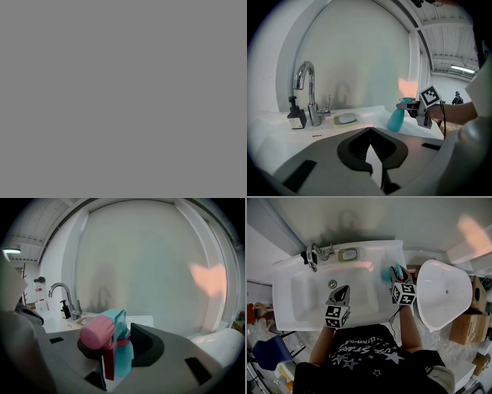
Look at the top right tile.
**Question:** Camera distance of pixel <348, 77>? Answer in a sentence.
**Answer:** From the lens, pixel <348, 77> is about 0.443m away.

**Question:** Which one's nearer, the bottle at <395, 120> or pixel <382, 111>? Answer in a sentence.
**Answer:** Comparing how far the bottle at <395, 120> and pixel <382, 111> are from the camera, the nearer is the bottle at <395, 120>.

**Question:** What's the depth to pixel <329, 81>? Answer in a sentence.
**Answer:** The z-distance from the camera to pixel <329, 81> is 0.369m.

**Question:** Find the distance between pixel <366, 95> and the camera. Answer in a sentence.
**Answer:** The distance between the lens and pixel <366, 95> is 0.579m.

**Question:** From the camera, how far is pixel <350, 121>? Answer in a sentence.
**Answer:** The z-distance from the camera to pixel <350, 121> is 0.284m.

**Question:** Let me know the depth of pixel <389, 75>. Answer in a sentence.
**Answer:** In camera coordinates, pixel <389, 75> has a depth of 0.708m.

